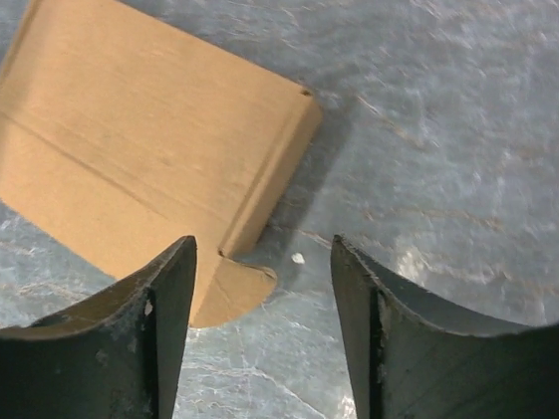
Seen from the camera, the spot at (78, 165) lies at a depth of 21.4 cm.
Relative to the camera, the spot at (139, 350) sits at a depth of 6.7 cm.
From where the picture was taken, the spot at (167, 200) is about 20.1 cm away.
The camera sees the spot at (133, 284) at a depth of 9.8 cm.
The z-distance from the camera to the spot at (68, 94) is 21.5 cm.
